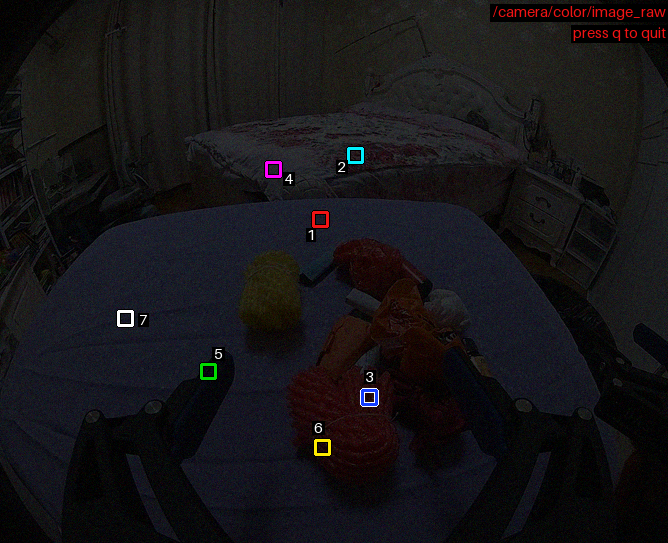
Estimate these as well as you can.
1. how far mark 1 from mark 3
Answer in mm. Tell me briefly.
Straight-line distance, mark 1 to mark 3: 277 mm.
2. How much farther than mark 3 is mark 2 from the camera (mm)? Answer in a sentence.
Measured from the camera, mark 2 sits behind mark 3 by 511 mm.
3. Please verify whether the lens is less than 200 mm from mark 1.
No
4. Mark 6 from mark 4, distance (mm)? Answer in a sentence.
Measured in 3D, the distance from mark 6 to mark 4 is 573 mm.
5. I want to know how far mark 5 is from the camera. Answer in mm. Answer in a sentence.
In this image, the depth of mark 5 is roughly 87 mm.
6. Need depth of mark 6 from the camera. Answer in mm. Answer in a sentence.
From the lens, mark 6 is about 108 mm away.
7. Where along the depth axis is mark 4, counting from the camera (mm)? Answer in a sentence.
From where the picture was taken, mark 4 is about 545 mm away.
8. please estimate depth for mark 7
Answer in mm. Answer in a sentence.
The range from the camera to mark 7 is 207 mm.
